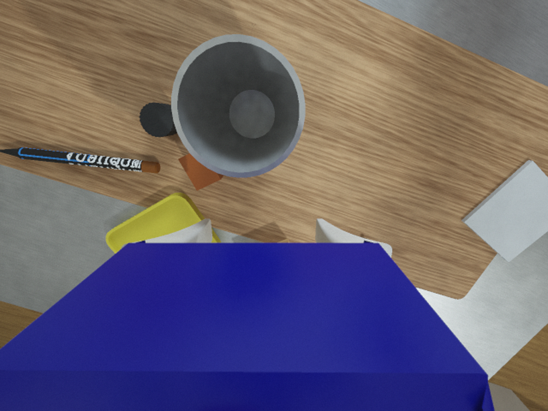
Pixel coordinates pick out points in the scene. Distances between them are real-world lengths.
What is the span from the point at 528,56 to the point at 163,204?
0.368 m

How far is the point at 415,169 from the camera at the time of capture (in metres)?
0.248

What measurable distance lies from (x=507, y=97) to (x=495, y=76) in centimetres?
2.4

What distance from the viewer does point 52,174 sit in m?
0.242

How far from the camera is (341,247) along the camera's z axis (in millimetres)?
95

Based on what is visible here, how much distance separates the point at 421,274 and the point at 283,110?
25.6 centimetres

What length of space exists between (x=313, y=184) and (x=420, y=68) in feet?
0.457

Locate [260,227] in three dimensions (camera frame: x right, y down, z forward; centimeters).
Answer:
(-1.5, 2.4, 26.7)

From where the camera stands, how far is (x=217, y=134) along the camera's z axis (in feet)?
0.579

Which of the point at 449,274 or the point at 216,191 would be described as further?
the point at 449,274

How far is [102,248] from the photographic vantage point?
0.273 m

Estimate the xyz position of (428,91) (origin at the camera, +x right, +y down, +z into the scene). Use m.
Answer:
(0.142, -0.105, 0.223)

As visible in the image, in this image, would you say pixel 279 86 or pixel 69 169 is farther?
pixel 69 169

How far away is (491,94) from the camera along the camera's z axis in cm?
22.5

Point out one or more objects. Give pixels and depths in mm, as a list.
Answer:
- block (199,172): 214 mm
- tile (513,212): 262 mm
- cap (157,120): 204 mm
- pen (84,159): 228 mm
- cup (238,105): 221 mm

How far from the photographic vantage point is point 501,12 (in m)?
0.205

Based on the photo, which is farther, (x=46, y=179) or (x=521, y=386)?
(x=521, y=386)

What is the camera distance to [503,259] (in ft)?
0.945
